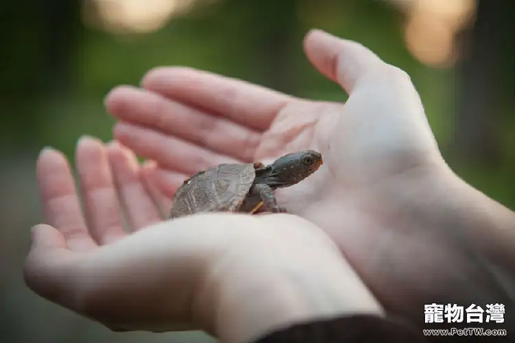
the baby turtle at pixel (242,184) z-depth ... 18.1 cm
